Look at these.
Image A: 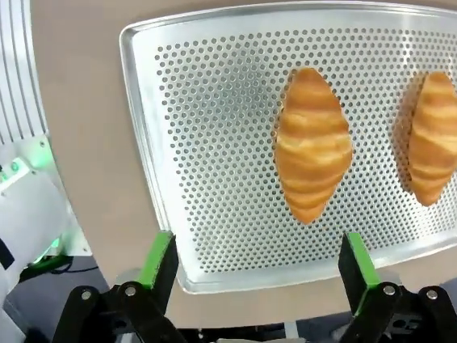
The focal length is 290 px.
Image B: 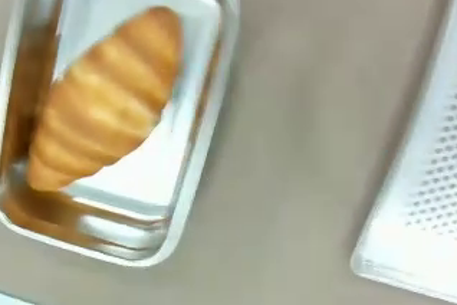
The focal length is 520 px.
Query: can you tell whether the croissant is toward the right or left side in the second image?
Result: Left
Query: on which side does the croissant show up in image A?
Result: Right
